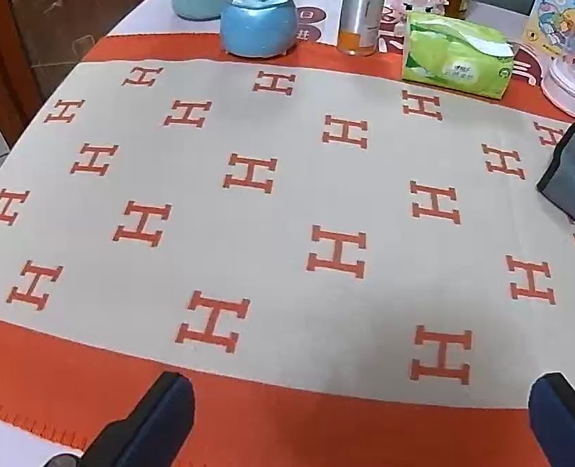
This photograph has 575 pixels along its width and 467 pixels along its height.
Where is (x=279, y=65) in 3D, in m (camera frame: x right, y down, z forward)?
(-0.016, -0.213, 0.517)

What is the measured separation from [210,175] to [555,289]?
1.114ft

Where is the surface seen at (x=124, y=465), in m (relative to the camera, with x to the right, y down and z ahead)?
(-0.037, 0.048, 0.078)

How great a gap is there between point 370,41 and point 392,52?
43 millimetres

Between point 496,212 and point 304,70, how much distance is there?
287 millimetres

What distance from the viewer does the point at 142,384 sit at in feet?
0.954

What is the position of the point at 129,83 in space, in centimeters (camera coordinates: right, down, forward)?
(-20.8, -19.1, 50.3)

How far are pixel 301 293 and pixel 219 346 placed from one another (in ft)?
0.249

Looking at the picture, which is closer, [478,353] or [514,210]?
[478,353]

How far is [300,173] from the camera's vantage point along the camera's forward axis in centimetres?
40.7

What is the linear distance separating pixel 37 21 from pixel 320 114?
104.0cm

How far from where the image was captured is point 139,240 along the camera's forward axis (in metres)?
0.364

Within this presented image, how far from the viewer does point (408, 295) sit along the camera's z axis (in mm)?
330

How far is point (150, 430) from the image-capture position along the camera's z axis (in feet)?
0.302

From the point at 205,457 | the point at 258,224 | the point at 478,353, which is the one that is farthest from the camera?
the point at 258,224

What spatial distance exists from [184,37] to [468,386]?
1.859 feet

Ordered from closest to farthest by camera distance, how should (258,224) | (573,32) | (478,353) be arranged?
(478,353)
(258,224)
(573,32)

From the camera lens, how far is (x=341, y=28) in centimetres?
51.9

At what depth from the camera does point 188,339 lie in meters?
0.311

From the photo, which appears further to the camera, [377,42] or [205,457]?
[377,42]

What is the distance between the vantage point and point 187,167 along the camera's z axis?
0.413m

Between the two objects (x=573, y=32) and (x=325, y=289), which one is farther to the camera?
(x=573, y=32)

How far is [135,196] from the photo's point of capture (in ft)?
1.291
